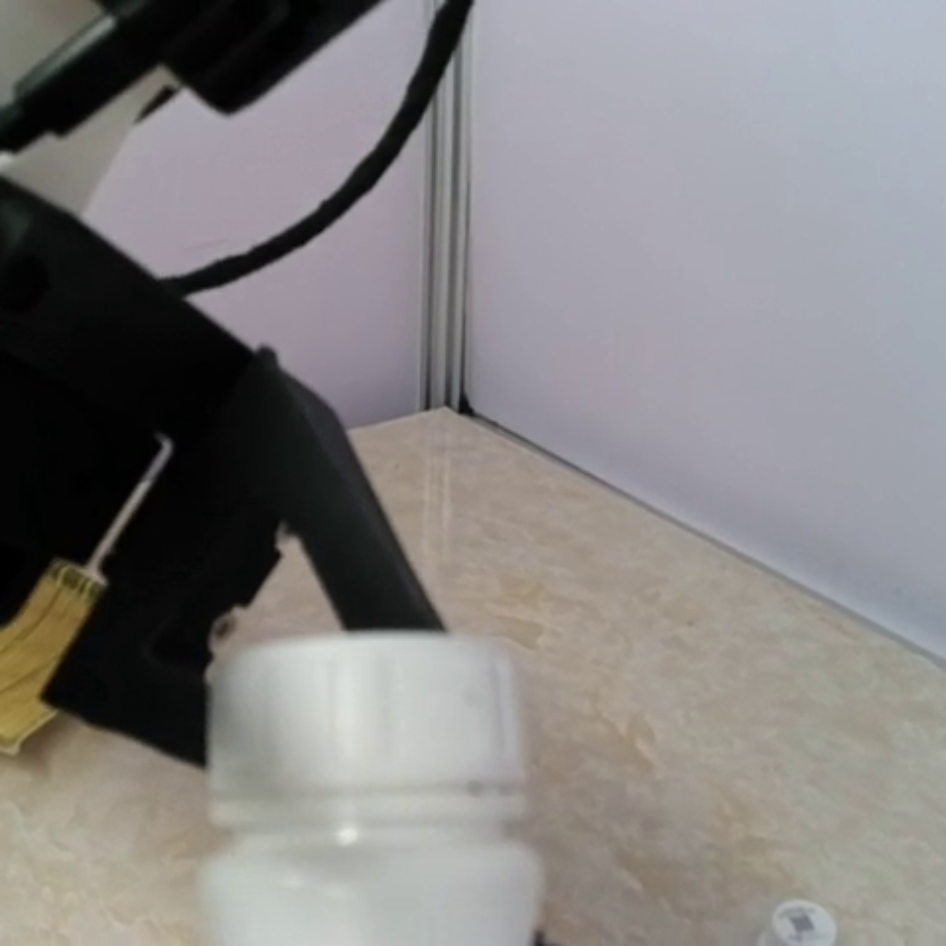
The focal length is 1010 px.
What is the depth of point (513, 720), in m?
0.089
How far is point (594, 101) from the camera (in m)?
0.767
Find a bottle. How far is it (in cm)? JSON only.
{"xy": [367, 767], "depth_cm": 7.7}
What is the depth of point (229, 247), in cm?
84.6
